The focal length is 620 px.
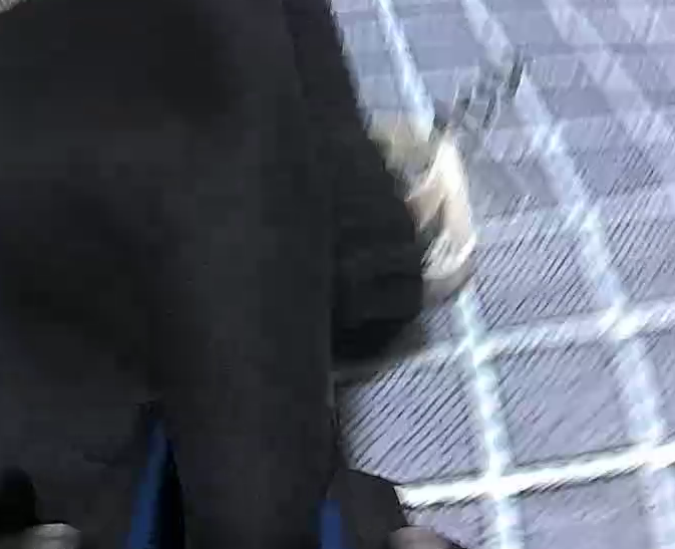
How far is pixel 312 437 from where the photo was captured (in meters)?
0.104

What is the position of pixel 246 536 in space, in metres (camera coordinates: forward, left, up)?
(0.094, 0.014, -0.043)

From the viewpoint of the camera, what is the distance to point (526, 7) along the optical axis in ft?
0.855

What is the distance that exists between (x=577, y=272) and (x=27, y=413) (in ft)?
0.499

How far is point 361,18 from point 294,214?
178 mm

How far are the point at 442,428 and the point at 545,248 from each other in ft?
0.213

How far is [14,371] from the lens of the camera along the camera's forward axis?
0.436ft

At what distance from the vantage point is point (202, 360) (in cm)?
10.5

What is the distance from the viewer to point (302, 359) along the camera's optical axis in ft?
0.357

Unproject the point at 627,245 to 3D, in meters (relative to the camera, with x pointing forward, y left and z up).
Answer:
(0.176, -0.090, 0.009)

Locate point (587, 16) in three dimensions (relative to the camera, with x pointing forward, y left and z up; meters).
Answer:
(0.255, -0.120, 0.117)

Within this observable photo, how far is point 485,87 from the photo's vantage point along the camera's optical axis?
0.227 metres

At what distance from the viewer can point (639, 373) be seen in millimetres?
151

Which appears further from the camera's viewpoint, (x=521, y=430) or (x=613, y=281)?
(x=613, y=281)

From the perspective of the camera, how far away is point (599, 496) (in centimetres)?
13.4

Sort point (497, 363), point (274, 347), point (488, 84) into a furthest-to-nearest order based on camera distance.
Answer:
point (488, 84) > point (497, 363) > point (274, 347)

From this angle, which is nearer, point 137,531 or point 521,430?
point 137,531

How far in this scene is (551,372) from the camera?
0.508 ft

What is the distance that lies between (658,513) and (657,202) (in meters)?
0.101

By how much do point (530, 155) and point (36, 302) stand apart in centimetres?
16.1

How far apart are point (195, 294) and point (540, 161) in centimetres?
13.8

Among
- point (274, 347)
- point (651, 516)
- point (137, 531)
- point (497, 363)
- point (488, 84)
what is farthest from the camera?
point (488, 84)
